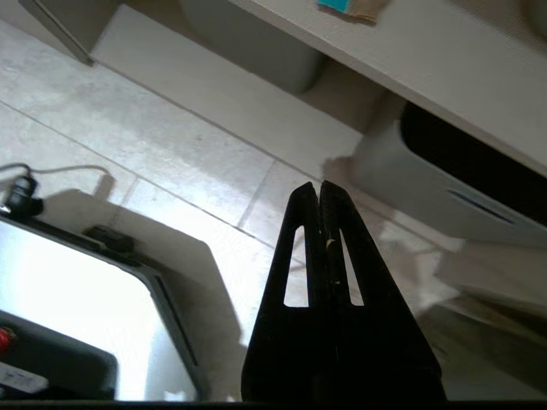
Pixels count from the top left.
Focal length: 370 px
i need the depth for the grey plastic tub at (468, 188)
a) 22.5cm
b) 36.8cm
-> b)
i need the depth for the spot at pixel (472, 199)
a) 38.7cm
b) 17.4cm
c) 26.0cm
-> a)
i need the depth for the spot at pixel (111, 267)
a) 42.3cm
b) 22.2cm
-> a)
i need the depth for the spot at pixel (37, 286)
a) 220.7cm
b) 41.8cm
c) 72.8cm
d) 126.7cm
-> b)
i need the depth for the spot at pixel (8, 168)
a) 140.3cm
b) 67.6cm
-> b)
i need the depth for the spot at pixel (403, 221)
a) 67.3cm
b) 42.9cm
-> a)
